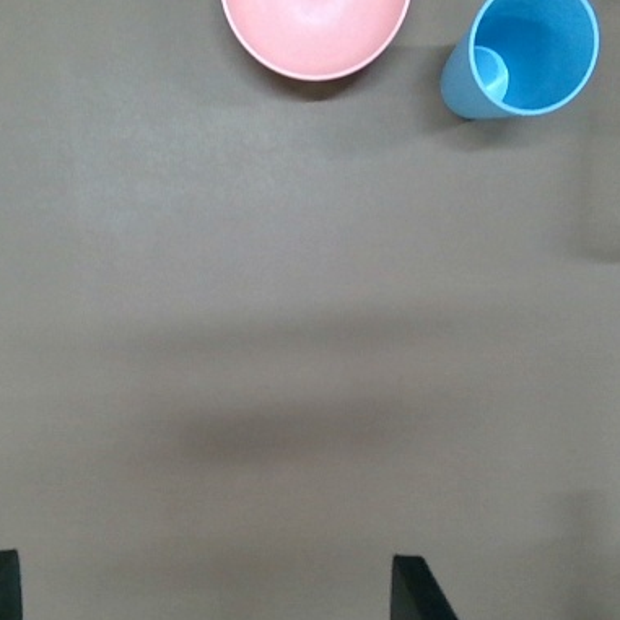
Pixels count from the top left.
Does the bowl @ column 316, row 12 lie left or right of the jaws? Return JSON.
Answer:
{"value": "right"}
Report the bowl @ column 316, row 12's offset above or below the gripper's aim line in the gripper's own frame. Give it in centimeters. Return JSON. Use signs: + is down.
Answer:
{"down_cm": -26.9}
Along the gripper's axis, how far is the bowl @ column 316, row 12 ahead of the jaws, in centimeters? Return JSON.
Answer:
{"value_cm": 34.2}
